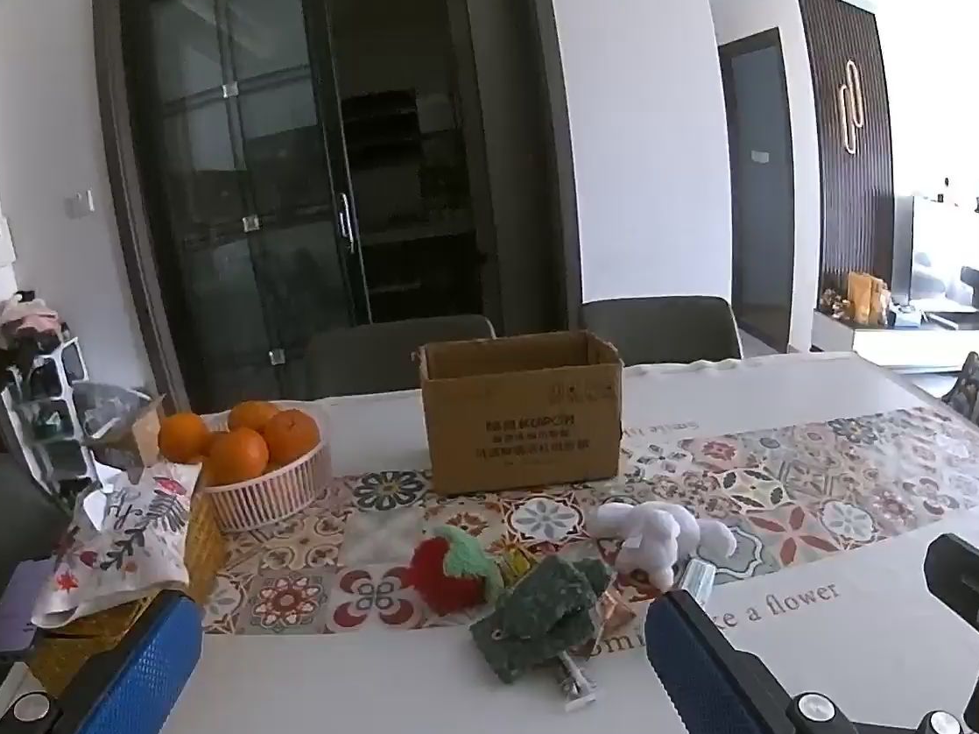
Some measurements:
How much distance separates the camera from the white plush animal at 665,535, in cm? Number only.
45.0
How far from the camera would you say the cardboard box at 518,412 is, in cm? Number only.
60.0
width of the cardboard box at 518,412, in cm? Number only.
22.8
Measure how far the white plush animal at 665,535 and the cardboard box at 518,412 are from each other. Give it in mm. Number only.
221
